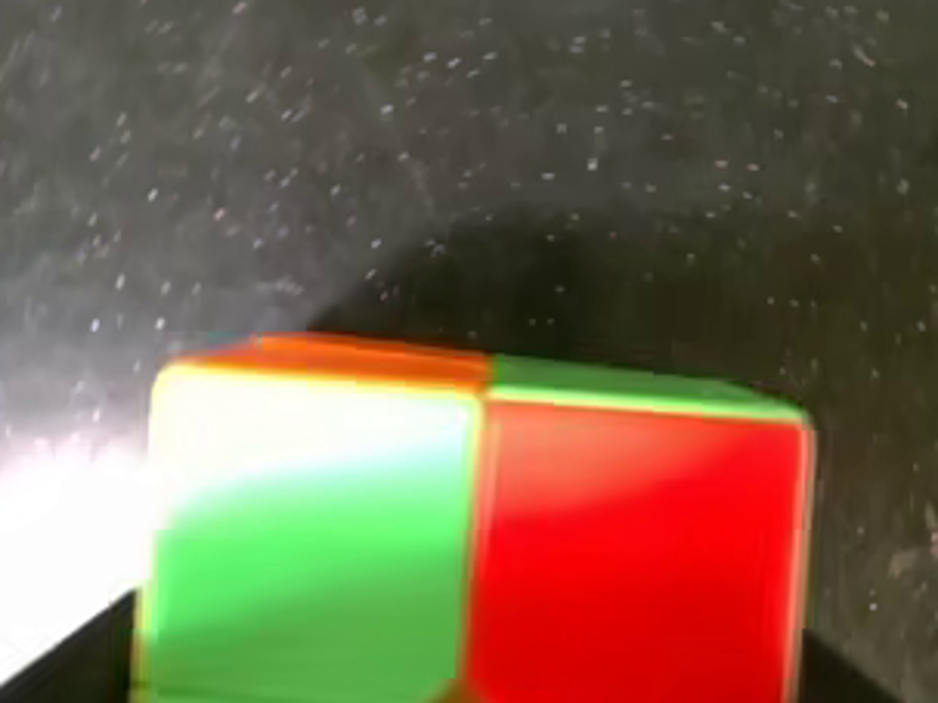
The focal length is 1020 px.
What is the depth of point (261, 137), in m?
0.13
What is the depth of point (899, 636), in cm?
12.2
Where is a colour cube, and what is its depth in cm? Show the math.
Location: (465, 651)
Opposite edges: (151, 588), (796, 631)
Span in the image = sqrt((796 - 151)**2 + (631 - 588)**2) = 646 px
Actual span ~ 4.9 cm
Depth = focal length * actual span / span in the image = 1020 * 4.9 / 646 = 7.7 cm
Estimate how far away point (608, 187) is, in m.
0.12
